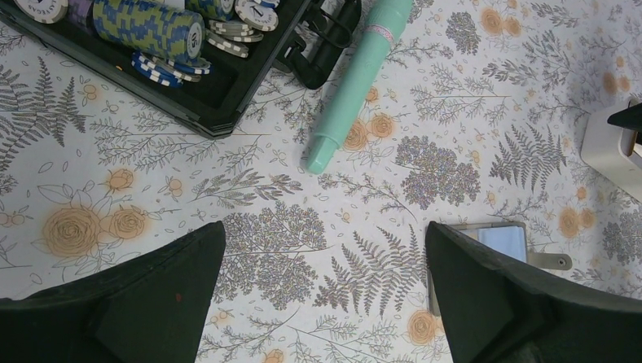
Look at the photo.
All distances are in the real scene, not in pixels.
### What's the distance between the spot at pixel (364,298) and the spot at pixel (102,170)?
28.3 cm

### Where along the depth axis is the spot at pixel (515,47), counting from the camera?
50.2 cm

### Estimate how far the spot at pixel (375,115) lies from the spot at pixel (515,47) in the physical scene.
26.8 cm

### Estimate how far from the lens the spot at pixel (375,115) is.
40.9 cm

